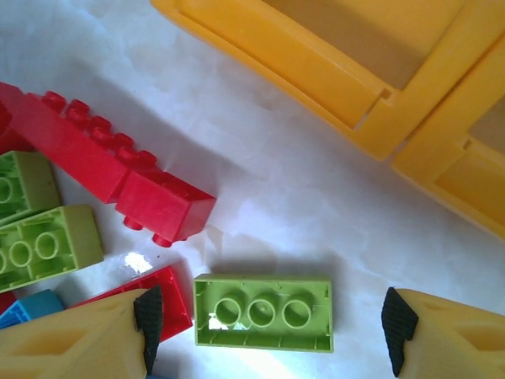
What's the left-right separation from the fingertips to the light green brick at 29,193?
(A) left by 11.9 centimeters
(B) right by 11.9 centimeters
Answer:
A
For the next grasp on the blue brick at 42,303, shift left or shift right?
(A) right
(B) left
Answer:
B
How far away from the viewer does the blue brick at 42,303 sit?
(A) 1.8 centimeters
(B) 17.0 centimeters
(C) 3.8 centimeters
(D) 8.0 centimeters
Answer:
B
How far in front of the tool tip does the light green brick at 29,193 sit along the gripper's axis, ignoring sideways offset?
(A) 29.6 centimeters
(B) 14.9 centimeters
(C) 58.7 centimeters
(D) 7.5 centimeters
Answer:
D
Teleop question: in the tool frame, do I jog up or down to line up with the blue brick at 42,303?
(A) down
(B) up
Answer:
A
